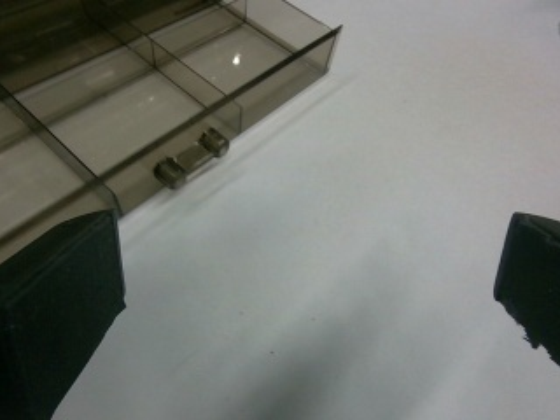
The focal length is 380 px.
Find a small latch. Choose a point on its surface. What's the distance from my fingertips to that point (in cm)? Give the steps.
Where the fingertips would meet: at (307, 232), depth ~ 11.2 cm
Small latch: at (174, 168), depth ~ 15.5 cm
Forward = object depth - fingertip depth = 15.5 - 11.2 = 4.3 cm
Right of the fingertips ~ -5.0 cm
Down from the fingertips ~ -2.3 cm
Total distance = sqrt(forward**2 + right**2 + down**2) = sqrt(4.3**2 + (-5.0)**2 + (-2.3)**2) = 7.0 cm
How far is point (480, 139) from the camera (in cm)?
21.4
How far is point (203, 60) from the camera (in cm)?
22.2
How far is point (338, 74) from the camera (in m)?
0.231
